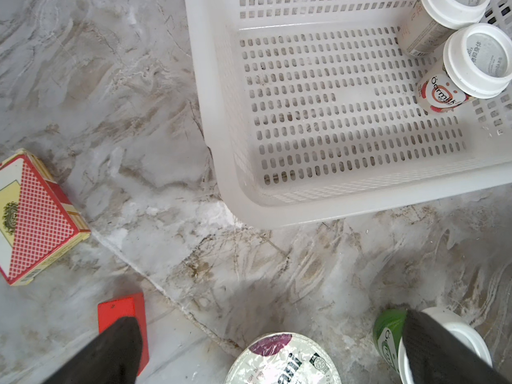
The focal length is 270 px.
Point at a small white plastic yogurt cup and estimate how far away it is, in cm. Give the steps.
Pixel: (474, 71)
Endpoints: (454, 32), (473, 97)
Apparent size = sqrt((473 - 454)**2 + (97 - 32)**2) = 68 px
Real size ~ 6.1 cm
Depth = focal length * real size / apparent size = 270 * 6.1 / 68 = 24.2 cm
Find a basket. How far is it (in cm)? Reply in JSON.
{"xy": [324, 143], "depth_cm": 30.6}
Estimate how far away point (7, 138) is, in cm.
26.9
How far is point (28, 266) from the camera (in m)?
0.230
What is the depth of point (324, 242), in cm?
28.7
